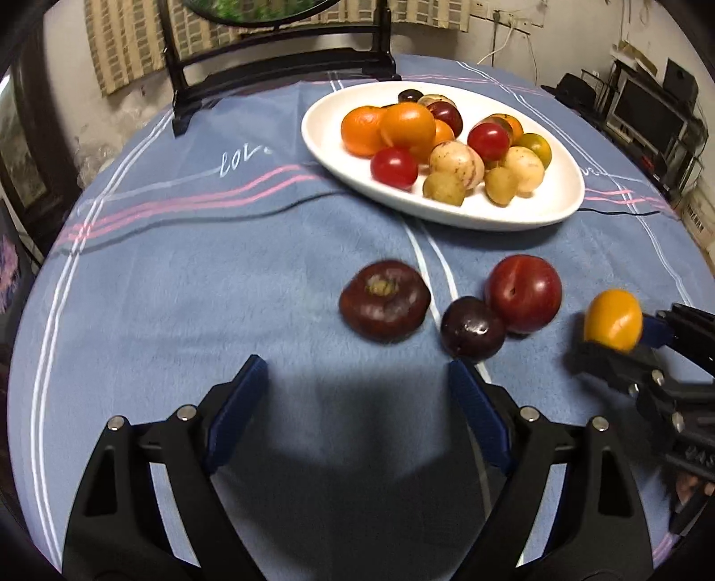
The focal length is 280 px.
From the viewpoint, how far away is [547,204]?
178 millimetres

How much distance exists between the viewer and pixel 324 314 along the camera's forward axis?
0.14 meters

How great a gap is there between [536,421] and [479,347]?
0.05 m

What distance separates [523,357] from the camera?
121 millimetres

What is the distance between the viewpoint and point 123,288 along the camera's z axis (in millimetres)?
142

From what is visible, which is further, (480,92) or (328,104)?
(480,92)

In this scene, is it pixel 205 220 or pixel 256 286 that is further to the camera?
pixel 205 220

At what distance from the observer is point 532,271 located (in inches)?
4.39

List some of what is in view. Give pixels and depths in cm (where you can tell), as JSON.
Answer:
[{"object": "white oval plate", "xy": [535, 214]}, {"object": "small dark plum", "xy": [473, 327], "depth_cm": 11.1}, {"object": "red plum", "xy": [523, 293], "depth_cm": 10.8}, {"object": "dark brown-red fruit", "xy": [385, 300], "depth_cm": 12.1}]

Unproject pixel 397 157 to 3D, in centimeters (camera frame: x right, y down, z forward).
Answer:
(2.5, -8.1, 16.2)

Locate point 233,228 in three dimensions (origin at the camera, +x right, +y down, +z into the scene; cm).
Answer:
(-8.3, -3.7, 17.0)

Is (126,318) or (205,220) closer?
(126,318)

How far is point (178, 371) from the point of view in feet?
0.38

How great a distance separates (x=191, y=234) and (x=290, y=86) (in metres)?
0.34

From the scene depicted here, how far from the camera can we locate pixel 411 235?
15.8cm

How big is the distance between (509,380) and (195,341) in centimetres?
16.3

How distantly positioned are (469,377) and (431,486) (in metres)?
0.05

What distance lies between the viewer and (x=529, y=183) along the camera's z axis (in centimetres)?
16.9
